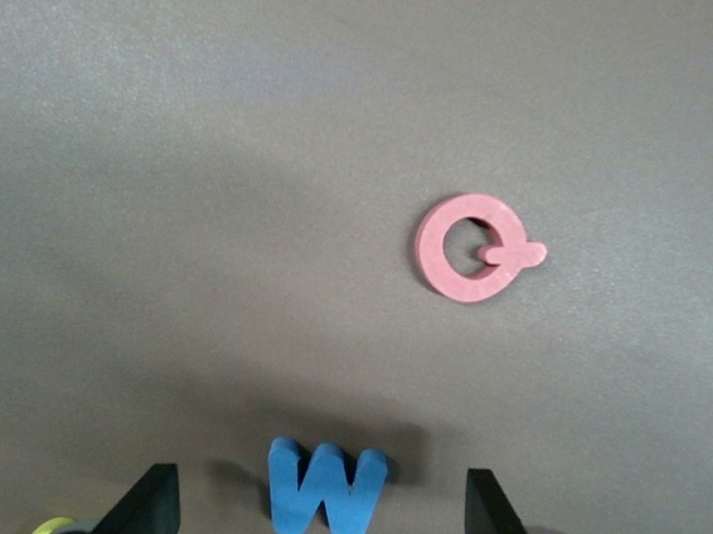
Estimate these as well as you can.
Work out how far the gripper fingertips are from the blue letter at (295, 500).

0.4 inches

